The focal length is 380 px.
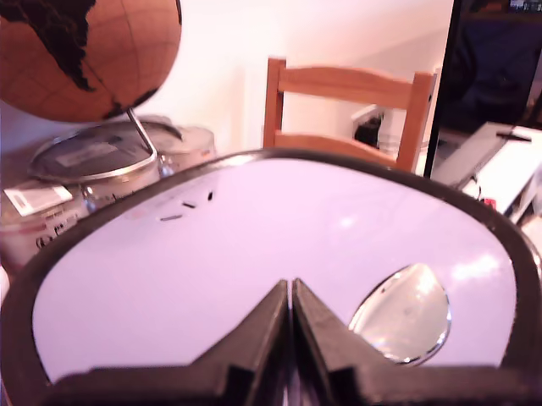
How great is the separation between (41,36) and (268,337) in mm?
373

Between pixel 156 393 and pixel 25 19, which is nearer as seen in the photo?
pixel 156 393

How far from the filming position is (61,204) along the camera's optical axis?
0.41 metres

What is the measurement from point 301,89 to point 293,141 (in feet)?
0.37

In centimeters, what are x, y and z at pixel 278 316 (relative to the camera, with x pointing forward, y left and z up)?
(10.3, -0.1, -3.1)

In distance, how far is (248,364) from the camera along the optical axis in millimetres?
79

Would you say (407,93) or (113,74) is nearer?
(113,74)

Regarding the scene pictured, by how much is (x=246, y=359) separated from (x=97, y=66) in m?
0.39

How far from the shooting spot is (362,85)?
702mm

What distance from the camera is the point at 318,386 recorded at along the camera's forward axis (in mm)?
86

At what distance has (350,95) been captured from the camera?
0.72 m

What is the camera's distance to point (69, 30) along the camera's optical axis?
1.146 ft

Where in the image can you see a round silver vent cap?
(402,315)

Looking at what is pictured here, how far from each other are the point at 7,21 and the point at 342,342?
0.39 meters

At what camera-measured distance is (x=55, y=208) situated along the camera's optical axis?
40.9 cm

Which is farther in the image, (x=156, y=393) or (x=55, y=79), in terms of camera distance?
(x=55, y=79)

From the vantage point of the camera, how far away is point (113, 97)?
426 millimetres

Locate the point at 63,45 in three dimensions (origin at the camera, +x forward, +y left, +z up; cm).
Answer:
(35.6, 19.5, 14.6)
